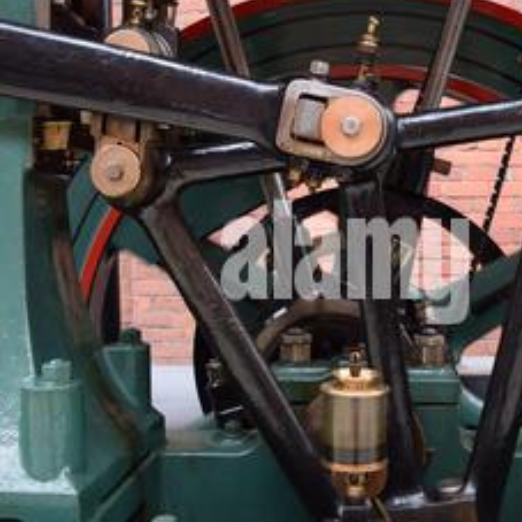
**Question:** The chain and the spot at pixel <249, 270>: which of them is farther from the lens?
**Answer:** The chain

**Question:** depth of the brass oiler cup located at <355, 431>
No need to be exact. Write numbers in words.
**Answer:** Two hundred seventy centimetres

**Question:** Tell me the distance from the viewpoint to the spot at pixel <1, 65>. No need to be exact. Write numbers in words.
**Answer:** Two hundred sixty-eight centimetres

